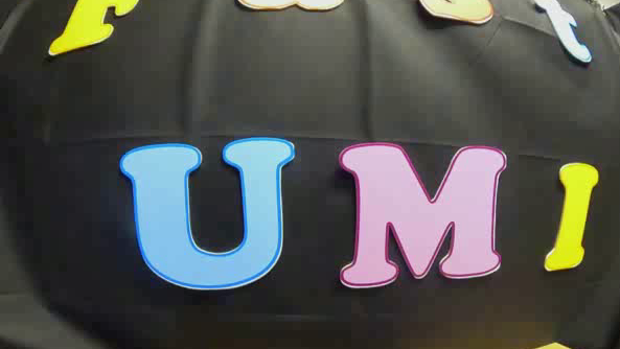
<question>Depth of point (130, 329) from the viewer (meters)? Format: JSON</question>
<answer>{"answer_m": 0.582}</answer>
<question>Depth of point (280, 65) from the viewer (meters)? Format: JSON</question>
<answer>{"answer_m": 0.629}</answer>
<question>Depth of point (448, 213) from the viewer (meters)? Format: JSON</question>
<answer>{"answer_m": 0.609}</answer>
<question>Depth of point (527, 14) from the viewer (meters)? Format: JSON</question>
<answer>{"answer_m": 0.679}</answer>
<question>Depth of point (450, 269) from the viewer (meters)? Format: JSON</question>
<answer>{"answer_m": 0.608}</answer>
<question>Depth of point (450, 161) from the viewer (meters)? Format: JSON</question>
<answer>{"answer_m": 0.618}</answer>
